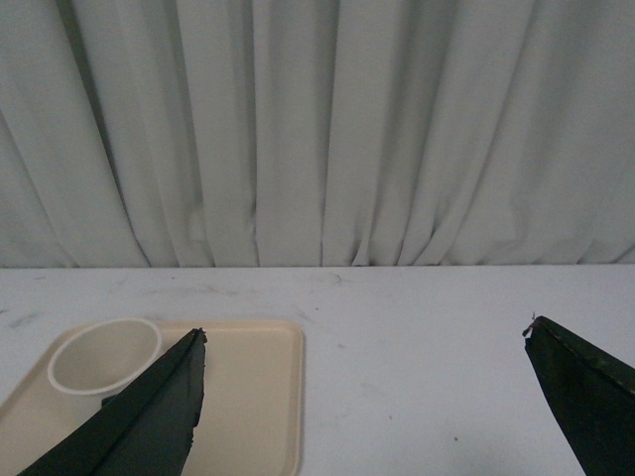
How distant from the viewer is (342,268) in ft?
2.07

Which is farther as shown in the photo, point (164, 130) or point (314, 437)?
point (164, 130)

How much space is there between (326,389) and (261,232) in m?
0.25

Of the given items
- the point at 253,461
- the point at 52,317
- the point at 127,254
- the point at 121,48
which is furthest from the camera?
the point at 127,254

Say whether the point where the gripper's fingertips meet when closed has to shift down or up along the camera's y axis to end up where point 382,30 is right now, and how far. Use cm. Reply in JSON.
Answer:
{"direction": "up", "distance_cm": 25.1}

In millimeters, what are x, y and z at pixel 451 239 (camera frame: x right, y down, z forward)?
(200, -5, 590)

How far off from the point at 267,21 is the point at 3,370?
19.40 inches

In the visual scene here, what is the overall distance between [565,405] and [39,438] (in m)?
0.46

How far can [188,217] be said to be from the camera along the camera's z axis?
0.57 meters

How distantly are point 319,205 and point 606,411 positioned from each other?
0.49 m

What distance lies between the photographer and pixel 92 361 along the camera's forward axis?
0.40 meters

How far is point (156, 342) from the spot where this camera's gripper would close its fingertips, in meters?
0.33

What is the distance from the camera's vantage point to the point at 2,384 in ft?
1.43

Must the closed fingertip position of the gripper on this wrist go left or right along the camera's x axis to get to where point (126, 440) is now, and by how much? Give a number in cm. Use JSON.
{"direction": "left", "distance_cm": 4.0}

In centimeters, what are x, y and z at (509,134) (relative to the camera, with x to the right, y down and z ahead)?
(24.3, -13.8, 49.9)

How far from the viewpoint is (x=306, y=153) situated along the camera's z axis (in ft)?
1.68

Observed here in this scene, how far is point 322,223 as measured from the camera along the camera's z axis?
0.58 m

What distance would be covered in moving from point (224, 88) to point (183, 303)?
29.5cm

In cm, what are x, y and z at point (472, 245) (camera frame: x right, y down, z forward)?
(23.9, 0.4, 61.0)

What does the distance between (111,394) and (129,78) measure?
13.76 inches

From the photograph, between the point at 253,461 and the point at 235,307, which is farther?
the point at 235,307

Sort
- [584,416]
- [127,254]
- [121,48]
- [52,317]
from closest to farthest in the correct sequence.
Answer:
[584,416], [121,48], [52,317], [127,254]

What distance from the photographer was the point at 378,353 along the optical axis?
1.560 feet

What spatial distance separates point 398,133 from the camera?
50.9 centimetres

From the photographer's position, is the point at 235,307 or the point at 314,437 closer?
the point at 314,437

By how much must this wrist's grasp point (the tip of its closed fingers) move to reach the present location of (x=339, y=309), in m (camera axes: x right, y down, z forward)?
(0.022, 0.070, 0.445)

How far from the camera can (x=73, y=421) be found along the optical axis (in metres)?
0.39
